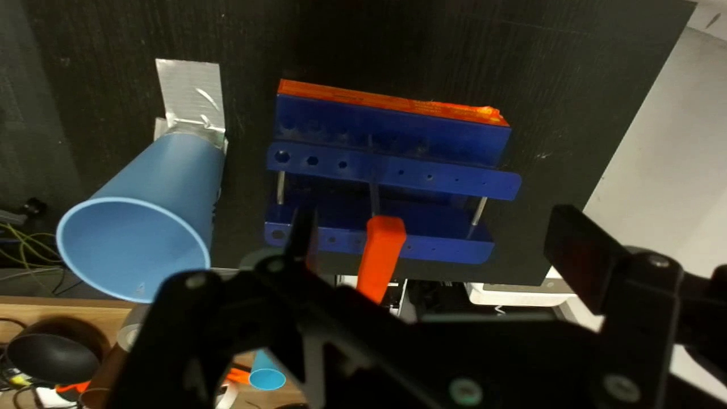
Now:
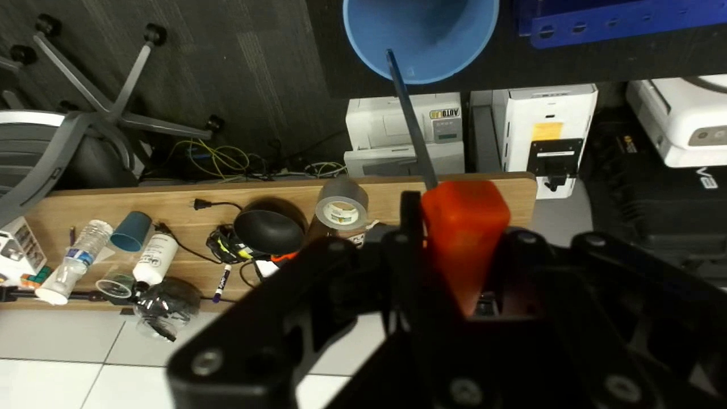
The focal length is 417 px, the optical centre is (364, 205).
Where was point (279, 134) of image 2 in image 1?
hidden
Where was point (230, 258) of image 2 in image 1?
[1, 385]
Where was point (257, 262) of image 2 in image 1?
[37, 389]
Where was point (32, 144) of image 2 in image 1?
out of view
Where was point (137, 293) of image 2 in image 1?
out of view
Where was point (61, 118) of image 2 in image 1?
out of view
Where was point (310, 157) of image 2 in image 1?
hidden
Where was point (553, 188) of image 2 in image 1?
hidden
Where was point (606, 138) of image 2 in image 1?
hidden
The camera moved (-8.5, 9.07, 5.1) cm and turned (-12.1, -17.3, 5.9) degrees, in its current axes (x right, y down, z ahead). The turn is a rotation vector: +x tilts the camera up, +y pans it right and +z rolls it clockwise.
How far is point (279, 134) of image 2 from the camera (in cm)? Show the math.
In image 1: hidden, so can't triangulate
Depth ≈ 173.6 cm
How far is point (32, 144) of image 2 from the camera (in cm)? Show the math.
In image 1: out of view, so can't triangulate
Depth ≈ 128.8 cm
